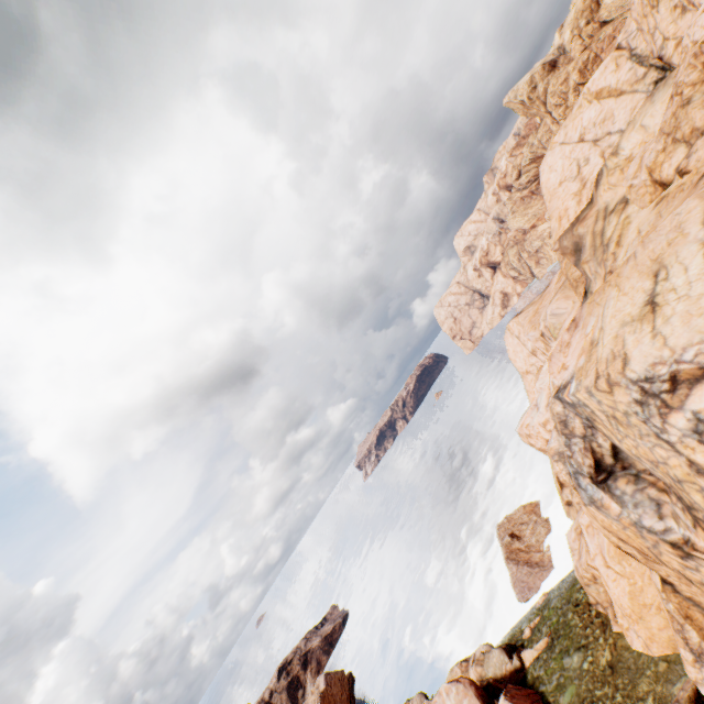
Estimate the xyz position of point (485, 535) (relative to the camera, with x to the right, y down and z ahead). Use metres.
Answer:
(22.66, 31.06, 59.69)

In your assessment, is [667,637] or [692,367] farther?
[667,637]

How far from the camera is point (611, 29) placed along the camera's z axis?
246ft

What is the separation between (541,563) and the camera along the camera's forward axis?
1704 inches

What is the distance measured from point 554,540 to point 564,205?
1555 inches

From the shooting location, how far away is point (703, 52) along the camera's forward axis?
15594 mm

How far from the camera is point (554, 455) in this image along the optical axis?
1878cm

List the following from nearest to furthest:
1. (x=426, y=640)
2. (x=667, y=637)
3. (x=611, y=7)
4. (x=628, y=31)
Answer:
(x=667, y=637) → (x=628, y=31) → (x=426, y=640) → (x=611, y=7)

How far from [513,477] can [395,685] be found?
126 ft

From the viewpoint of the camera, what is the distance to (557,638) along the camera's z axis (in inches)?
1272

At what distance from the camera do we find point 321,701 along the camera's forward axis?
196ft

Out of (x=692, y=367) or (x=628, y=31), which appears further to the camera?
(x=628, y=31)

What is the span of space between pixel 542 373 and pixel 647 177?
16026 mm

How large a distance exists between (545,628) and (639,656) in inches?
532

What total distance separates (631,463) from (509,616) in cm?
4165

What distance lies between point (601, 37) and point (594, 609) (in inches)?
4280

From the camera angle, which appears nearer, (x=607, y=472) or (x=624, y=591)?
(x=607, y=472)

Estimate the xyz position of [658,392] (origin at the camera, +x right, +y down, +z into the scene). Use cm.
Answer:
(886, 116, 1018)

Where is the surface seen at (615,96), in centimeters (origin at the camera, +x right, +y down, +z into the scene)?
(2058, -1998, 2750)

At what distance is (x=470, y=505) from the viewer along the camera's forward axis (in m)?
71.9

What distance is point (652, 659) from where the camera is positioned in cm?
2262

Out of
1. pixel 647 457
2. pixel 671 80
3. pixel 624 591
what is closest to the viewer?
pixel 647 457

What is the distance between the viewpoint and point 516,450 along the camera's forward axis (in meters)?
68.3
